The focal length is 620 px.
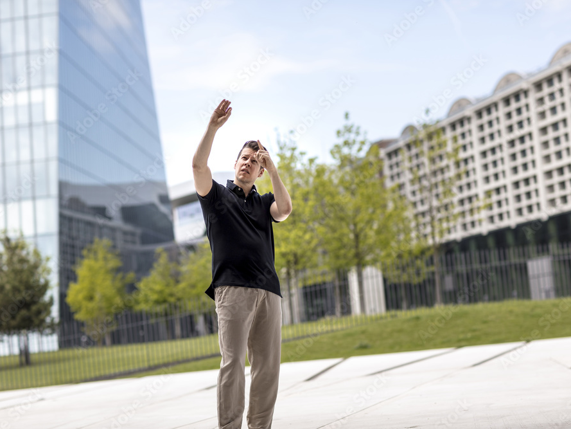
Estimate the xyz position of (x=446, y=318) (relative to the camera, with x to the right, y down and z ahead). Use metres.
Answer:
(4.09, 2.64, 15.79)

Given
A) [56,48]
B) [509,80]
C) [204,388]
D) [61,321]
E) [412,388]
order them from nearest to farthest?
[412,388]
[204,388]
[61,321]
[56,48]
[509,80]

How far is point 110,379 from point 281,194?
1177 cm

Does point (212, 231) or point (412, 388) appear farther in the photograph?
point (412, 388)

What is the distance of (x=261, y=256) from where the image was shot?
3713 millimetres

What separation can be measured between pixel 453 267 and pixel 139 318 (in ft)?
33.2

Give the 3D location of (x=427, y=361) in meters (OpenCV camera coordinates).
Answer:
(2.13, 2.21, 9.34)

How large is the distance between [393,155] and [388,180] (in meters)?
2.65

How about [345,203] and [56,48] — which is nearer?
[345,203]

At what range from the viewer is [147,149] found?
5011 cm

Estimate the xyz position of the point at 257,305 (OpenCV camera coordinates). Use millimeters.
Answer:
(-166, 536, 3638)

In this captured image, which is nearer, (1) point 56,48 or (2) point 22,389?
(2) point 22,389

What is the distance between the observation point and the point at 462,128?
187 ft

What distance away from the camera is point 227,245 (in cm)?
366

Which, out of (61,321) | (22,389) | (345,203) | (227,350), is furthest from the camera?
(61,321)

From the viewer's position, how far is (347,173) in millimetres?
23722

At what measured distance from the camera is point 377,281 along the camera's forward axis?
31.4 meters

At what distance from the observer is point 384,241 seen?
23420 millimetres

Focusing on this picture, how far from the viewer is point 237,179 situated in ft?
12.7

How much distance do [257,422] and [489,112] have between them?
2138 inches

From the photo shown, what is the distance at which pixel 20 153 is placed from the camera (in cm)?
3376

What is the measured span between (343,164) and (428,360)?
48.6ft

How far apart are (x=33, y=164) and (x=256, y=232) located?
32805 millimetres
